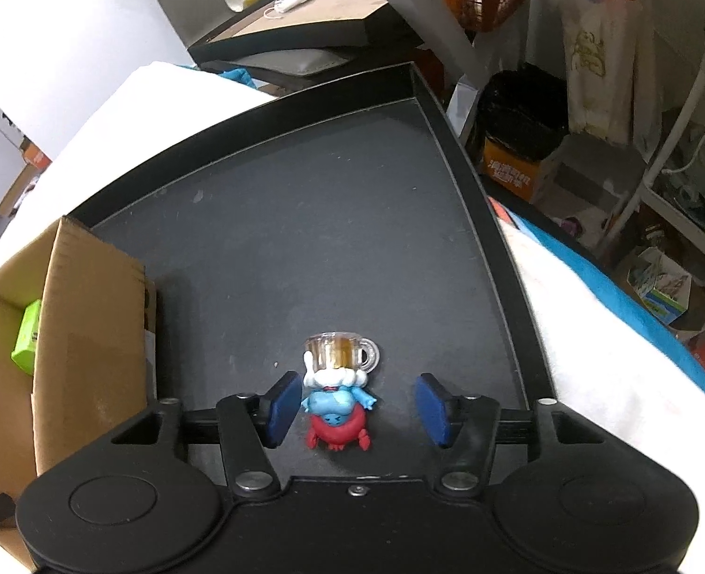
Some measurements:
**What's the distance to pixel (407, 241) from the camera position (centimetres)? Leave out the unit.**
19.4

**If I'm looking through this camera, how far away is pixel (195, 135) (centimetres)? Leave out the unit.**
23.1

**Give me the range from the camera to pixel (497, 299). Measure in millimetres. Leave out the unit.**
171

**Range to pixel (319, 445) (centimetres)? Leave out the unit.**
16.3

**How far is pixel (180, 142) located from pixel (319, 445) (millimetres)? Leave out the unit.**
235

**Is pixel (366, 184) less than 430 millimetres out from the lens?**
yes

